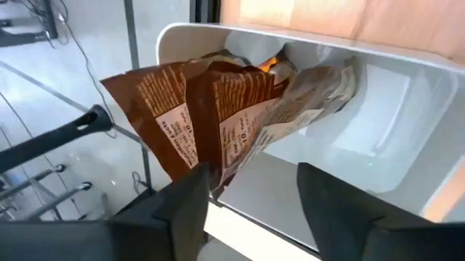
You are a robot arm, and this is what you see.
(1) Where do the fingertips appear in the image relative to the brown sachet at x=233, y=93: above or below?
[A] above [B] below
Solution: [B]
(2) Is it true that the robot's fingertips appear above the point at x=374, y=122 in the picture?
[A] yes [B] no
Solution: [B]
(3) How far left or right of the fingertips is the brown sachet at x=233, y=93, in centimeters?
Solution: 1.1 centimeters to the left
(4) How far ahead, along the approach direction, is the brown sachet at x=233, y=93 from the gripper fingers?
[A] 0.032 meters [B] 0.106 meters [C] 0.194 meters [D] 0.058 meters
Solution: [A]
